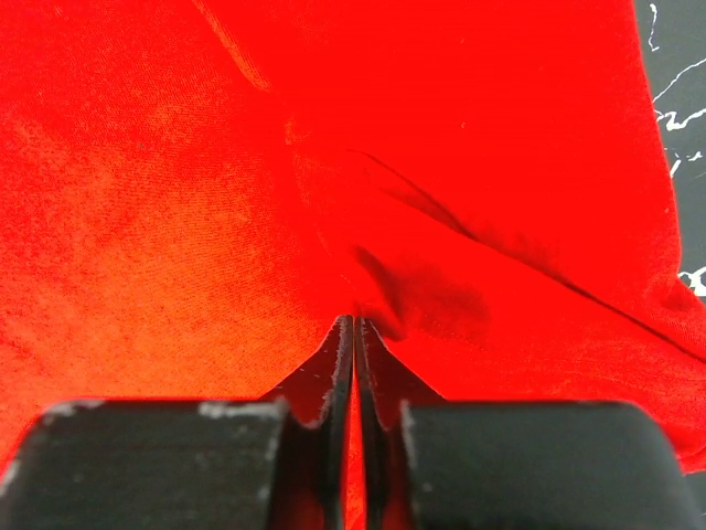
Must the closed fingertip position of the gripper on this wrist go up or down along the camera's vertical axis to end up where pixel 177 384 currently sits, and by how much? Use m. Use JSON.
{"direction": "down", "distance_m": 0.024}

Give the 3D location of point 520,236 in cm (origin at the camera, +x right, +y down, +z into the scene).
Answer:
(5.5, -1.1, 14.5)

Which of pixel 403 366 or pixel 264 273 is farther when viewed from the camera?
pixel 264 273

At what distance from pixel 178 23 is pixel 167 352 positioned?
0.106 meters

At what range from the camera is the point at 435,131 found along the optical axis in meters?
0.130

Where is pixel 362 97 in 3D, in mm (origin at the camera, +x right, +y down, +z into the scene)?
(1, -50, 125)

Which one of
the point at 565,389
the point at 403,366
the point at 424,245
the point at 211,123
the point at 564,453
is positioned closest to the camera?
the point at 564,453

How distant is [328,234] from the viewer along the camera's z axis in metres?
0.141

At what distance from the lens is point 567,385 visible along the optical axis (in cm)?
16.8

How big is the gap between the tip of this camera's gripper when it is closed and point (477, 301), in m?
0.044

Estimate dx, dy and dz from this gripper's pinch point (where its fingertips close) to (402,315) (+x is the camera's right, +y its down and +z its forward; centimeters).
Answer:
(1.8, -0.3, 0.6)

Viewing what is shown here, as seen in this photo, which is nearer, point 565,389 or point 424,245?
point 424,245

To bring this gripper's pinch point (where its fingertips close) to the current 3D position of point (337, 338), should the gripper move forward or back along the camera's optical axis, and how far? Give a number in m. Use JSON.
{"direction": "back", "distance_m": 0.030}

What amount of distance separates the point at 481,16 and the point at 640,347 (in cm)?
12.6

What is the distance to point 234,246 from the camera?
14.1cm

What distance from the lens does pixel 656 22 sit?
0.126 m

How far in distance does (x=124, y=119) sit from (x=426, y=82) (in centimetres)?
8.6

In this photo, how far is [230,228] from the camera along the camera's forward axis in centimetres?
13.8

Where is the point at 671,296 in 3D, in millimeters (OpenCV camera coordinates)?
(114, 10, 155)

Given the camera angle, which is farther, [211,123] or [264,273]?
[264,273]

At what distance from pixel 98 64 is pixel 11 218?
5.4cm

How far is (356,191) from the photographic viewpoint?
0.135 metres

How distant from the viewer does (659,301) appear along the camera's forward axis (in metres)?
0.152

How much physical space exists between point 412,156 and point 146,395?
0.131 metres

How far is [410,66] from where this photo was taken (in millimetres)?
122

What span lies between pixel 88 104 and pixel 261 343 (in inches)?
3.63

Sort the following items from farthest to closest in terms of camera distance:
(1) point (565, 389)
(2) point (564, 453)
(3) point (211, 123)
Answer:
1. (1) point (565, 389)
2. (3) point (211, 123)
3. (2) point (564, 453)
